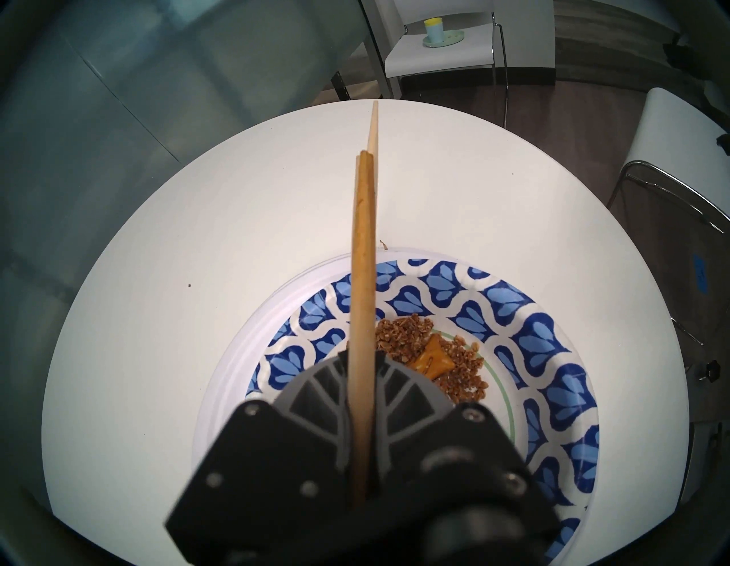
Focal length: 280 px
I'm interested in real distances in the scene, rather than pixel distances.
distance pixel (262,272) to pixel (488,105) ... 159.9 centimetres.
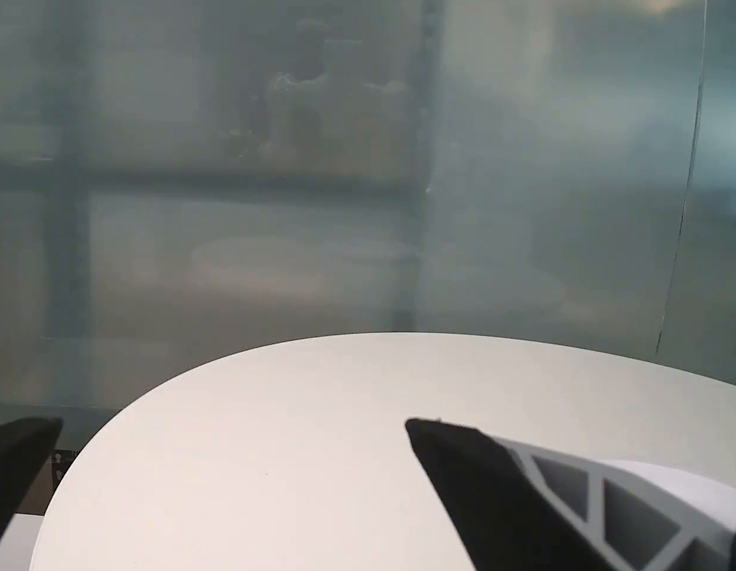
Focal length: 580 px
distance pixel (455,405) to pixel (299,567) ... 33.0 centimetres.
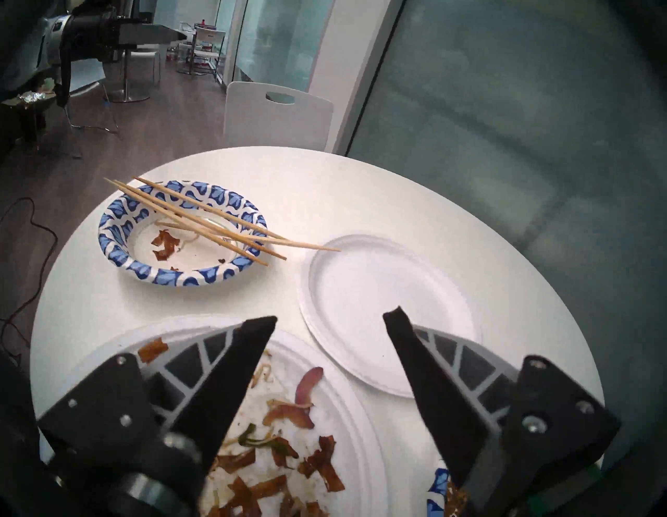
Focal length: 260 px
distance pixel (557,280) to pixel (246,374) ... 81.6 centimetres.
